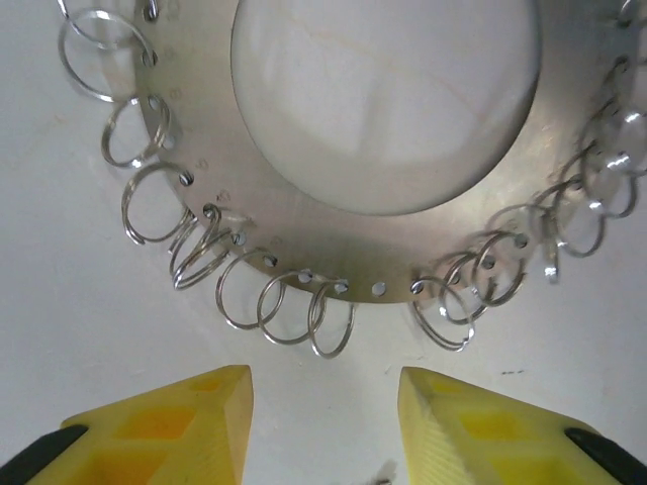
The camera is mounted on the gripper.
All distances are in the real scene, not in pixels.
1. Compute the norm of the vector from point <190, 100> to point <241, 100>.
1.4 centimetres
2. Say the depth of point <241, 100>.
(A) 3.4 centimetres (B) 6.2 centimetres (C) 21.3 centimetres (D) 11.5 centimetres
(D)
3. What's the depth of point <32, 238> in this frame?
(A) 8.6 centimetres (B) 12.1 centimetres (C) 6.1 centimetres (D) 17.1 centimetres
(B)
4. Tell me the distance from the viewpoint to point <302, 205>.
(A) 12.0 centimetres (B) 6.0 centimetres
(A)
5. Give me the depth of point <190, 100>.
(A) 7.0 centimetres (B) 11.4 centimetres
(B)
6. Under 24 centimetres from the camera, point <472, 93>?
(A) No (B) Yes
(B)
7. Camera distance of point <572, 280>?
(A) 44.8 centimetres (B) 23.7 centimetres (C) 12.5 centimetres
(C)
